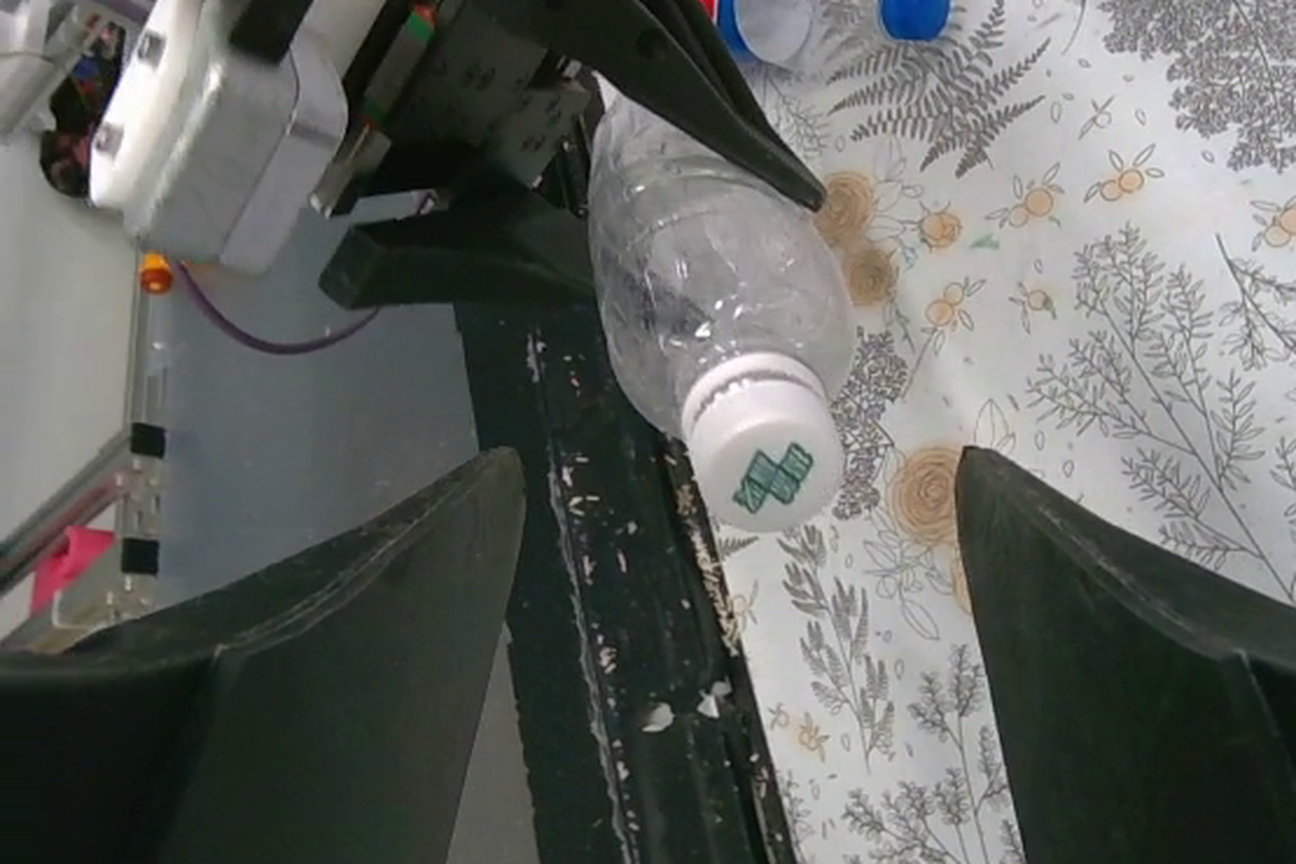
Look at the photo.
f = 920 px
Fingers open to 50 mm. Is the white cap located at (755, 421) narrow enough for them?
[a] Yes
[b] No
[a]

Moving the blue-labelled bottle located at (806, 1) so it sits at the white cap located at (755, 421): farther from the camera, or closer to the camera?
[a] closer
[b] farther
[a]

The white cap located at (755, 421) remains still. In the picture, must the blue-labelled bottle travel down or up to get to it?
[a] up
[b] down
[b]

